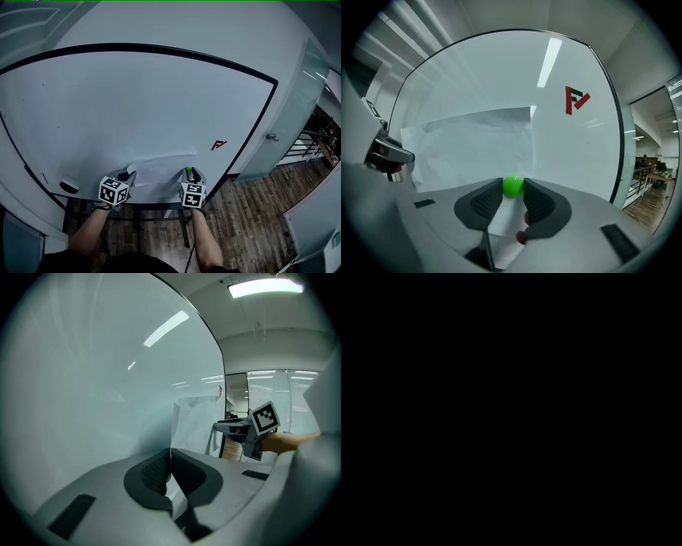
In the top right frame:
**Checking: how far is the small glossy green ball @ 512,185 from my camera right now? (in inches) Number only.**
4.3

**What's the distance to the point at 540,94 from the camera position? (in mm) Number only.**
119

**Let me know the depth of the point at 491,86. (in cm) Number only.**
12.9

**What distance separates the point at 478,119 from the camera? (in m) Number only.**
0.122

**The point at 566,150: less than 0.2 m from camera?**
Yes

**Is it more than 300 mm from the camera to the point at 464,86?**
No

